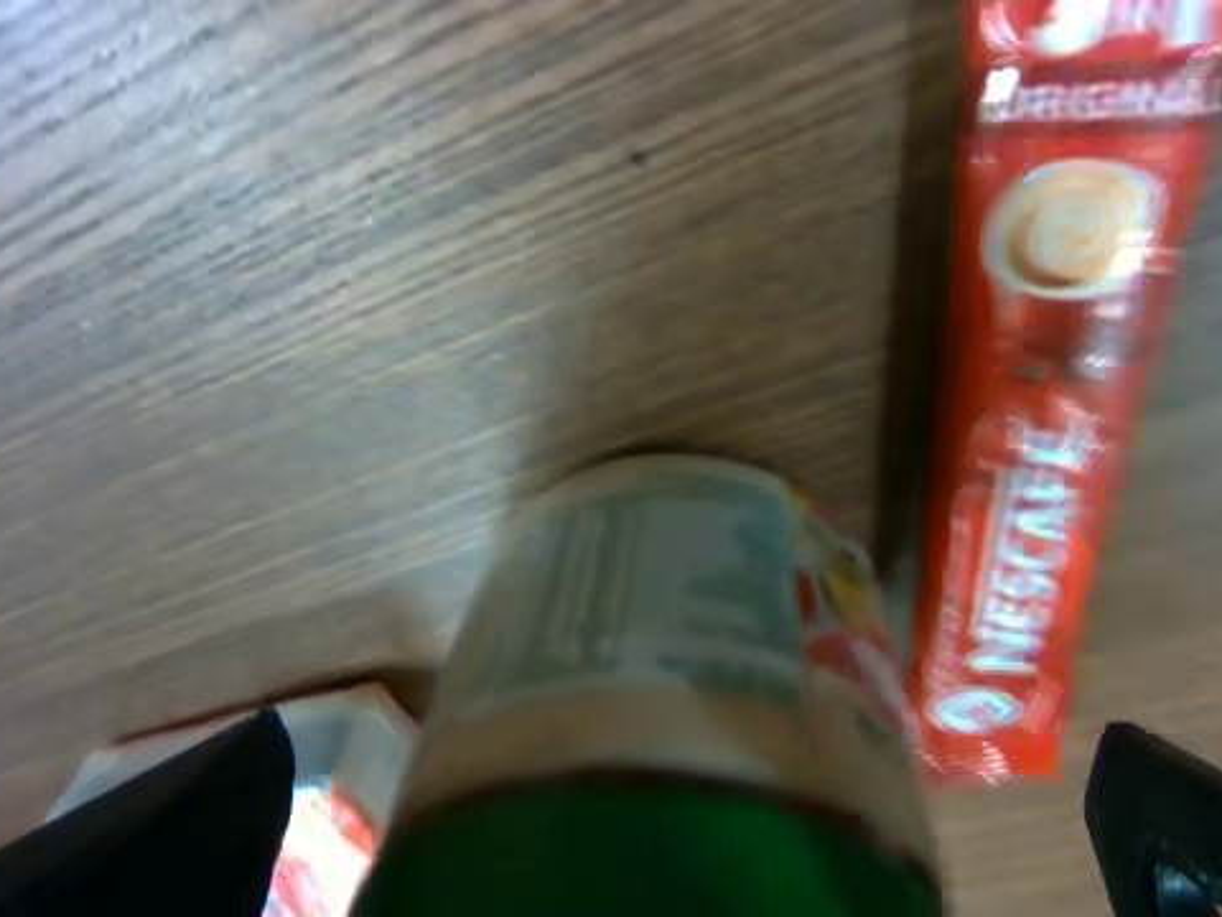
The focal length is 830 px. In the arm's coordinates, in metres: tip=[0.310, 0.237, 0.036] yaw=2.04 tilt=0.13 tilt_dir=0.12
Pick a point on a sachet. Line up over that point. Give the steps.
Sachet: at (1067, 383)
Where the gripper would land: (703, 514)
Offset right in the image ≈ 0.048 m
Offset up in the image ≈ 0.032 m
Image right, in the arm's axes = (cos(yaw), sin(yaw)) = (cos(2.04), sin(2.04)) = (-0.452, 0.892)
Image up, in the arm's axes = (-sin(yaw), cos(yaw)) = (-0.892, -0.452)
Move = offset right · image right + offset up · image up = 0.048 · (-0.452, 0.892) + 0.032 · (-0.892, -0.452) = (-0.050, 0.028) m
New position = tip + move = (0.310, 0.237) + (-0.050, 0.028) = (0.260, 0.265) m
Distance to move = √((-0.050)² + 0.028²) = 0.057 m
Lined up to begin with (within 0.02 m)? 0.057 ≥ 0.02, so no
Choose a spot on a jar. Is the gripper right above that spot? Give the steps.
Jar: at (660, 689)
Where the gripper would land: (703, 514)
Offset right in the image ≈ -0.003 m
Offset up in the image ≈ 0.015 m (measured in the arm's xy plane; from this camera angle, the point appears below the landing spot)
Image right, in the arm's axes = (cos(yaw), sin(yaw)) = (cos(2.04), sin(2.04)) = (-0.452, 0.892)
Image up, in the arm's axes = (-sin(yaw), cos(yaw)) = (-0.892, -0.452)
Move = offset right · image right + offset up · image up = -0.003 · (-0.452, 0.892) + 0.015 · (-0.892, -0.452) = (-0.012, -0.009) m
New position = tip + move = (0.310, 0.237) + (-0.012, -0.009) = (0.298, 0.228) m
Distance to move = √((-0.012)² + (-0.009)²) = 0.015 m
Lined up (within 0.02 m)? 0.015 < 0.02, so yes
